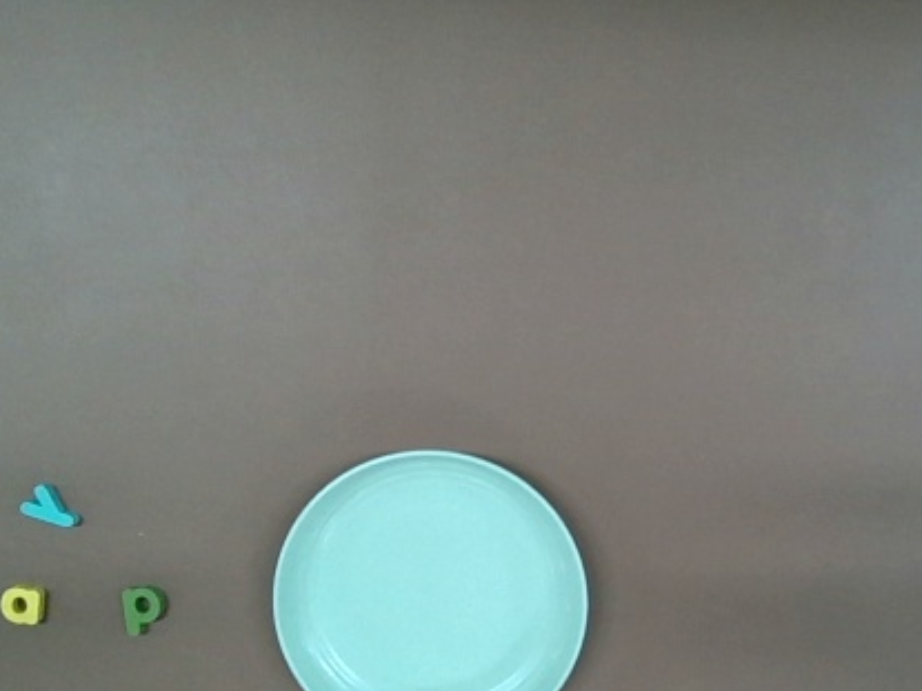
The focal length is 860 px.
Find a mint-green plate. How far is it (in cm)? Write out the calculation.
Location: (432, 585)
Edges: (274, 602), (585, 602)
Span in pixels = 585 - 274 = 311 px
Real span ~ 19.7 cm
Depth = focal length * real span / span in pixels = 860 * 19.7 / 311 = 54.5 cm
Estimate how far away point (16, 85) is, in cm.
52.7
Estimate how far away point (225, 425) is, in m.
0.55
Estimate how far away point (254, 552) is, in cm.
56.5
